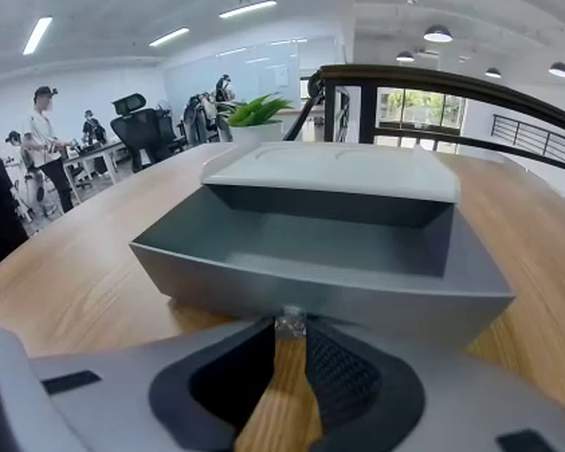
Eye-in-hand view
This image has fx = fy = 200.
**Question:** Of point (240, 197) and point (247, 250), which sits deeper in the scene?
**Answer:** Point (240, 197).

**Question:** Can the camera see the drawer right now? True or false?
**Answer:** True.

